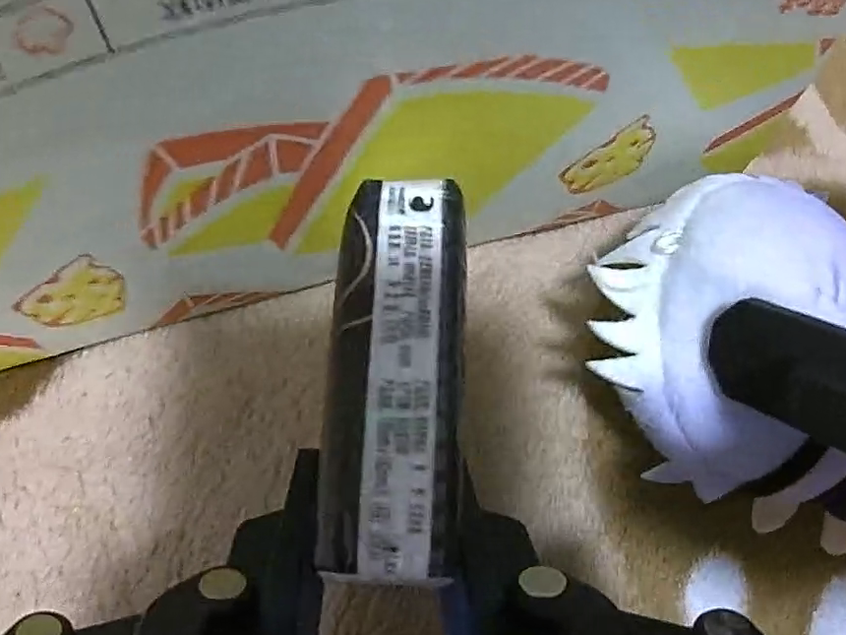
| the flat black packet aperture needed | 2.0 cm |
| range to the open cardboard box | 9.2 cm |
